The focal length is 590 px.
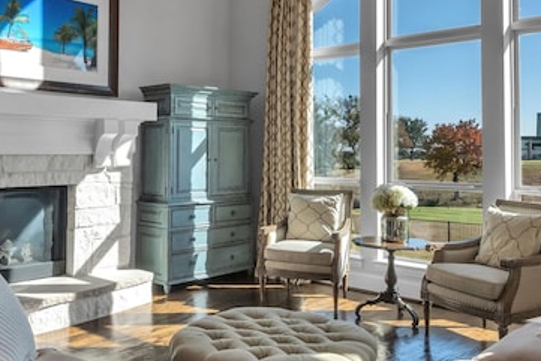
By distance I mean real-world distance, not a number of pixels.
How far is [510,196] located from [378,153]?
4.01 feet

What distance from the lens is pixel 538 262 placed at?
12.5 ft

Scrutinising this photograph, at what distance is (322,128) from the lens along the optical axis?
20.3 feet

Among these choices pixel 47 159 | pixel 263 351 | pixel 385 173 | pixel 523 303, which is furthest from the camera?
pixel 385 173

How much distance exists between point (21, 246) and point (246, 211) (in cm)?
234

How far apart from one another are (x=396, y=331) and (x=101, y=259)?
2582mm

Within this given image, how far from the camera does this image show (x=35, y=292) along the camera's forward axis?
4.36 meters

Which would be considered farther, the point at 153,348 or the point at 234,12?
the point at 234,12

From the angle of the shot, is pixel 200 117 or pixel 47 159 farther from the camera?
pixel 200 117

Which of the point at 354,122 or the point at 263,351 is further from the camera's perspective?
the point at 354,122

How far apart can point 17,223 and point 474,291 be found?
11.5ft

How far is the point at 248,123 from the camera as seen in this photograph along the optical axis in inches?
247

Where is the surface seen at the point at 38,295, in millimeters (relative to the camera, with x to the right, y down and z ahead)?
(-1703, 844, 4281)

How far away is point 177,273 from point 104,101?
68.5 inches

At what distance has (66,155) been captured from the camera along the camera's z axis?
493 centimetres

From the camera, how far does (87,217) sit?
5106mm

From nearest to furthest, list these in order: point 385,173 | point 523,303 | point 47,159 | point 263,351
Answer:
point 263,351, point 523,303, point 47,159, point 385,173

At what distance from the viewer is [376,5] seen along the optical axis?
5.61m

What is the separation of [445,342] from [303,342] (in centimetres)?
174

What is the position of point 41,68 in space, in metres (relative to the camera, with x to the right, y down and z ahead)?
(-1.97, -0.96, 4.93)

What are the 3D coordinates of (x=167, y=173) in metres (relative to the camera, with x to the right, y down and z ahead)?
(-0.97, -0.07, 5.49)

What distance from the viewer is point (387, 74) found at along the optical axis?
5669 millimetres

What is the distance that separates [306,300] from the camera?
530 cm
